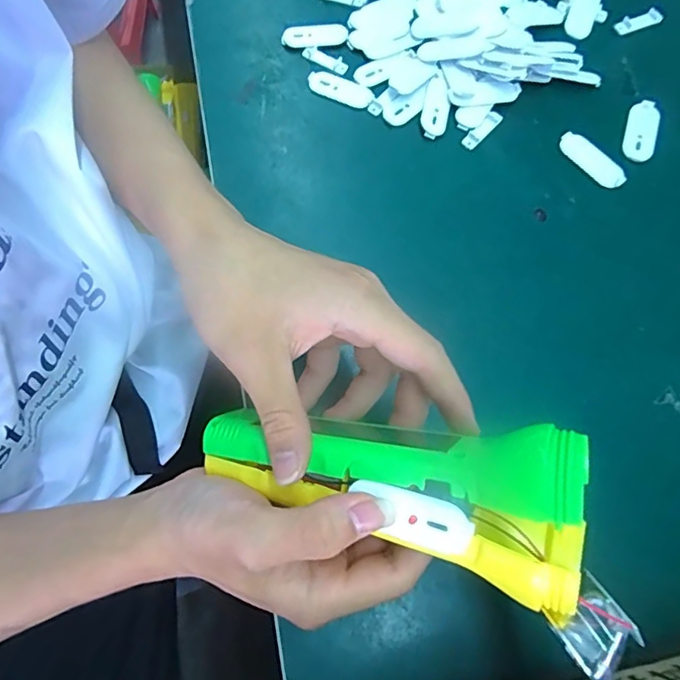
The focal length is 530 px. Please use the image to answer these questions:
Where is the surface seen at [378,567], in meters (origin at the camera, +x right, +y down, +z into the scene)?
(0.016, 0.099, 0.237)

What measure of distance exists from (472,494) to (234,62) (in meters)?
0.358

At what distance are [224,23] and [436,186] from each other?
21.9 centimetres

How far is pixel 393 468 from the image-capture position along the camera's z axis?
8.39 inches

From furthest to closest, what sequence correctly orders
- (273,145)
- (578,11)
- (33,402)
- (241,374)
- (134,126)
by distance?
1. (578,11)
2. (273,145)
3. (33,402)
4. (134,126)
5. (241,374)

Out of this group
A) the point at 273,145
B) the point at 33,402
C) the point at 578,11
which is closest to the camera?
the point at 33,402

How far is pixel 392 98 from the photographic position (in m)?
0.390

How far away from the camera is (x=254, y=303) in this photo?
0.220 meters

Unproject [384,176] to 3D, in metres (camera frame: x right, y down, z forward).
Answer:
(0.029, -0.116, 0.379)

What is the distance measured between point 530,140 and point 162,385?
32.7 cm

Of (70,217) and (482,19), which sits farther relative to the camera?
(482,19)

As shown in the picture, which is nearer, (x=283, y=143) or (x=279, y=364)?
(x=279, y=364)

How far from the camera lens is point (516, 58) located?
1.264 feet

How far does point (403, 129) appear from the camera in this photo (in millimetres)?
386

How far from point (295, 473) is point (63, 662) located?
0.329m

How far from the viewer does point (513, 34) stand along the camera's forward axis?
0.402 meters

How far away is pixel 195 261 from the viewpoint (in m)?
0.228

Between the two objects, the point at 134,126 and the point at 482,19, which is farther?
the point at 482,19

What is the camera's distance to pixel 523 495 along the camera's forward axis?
0.192m

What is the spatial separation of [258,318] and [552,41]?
34.8cm

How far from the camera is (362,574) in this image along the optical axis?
0.775 ft

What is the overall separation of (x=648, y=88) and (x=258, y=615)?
1.106 meters

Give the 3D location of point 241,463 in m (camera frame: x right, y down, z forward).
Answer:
(-0.047, 0.057, 0.245)
